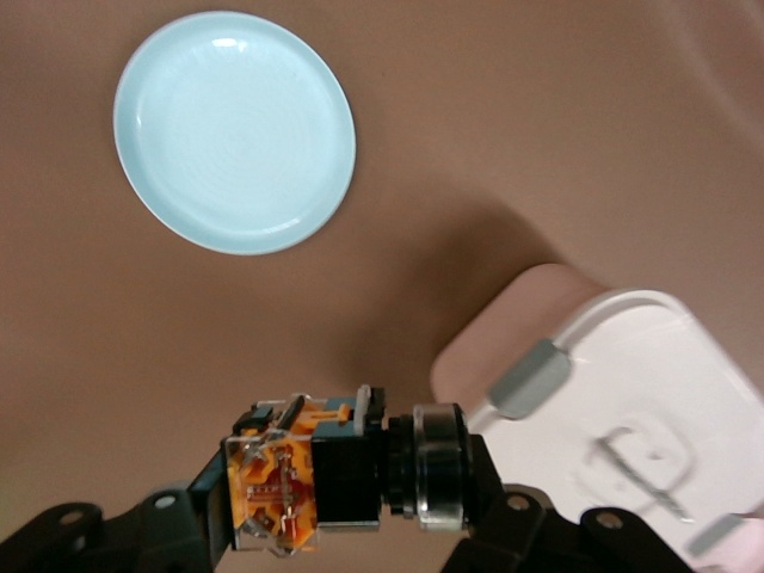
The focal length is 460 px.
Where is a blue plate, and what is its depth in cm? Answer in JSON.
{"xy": [234, 133], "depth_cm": 37.9}
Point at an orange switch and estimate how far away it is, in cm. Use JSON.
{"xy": [313, 472], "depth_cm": 11.9}
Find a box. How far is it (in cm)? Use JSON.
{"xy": [632, 405], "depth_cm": 37.6}
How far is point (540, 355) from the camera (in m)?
0.34
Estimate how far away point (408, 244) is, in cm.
44.9
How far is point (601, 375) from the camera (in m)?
0.35
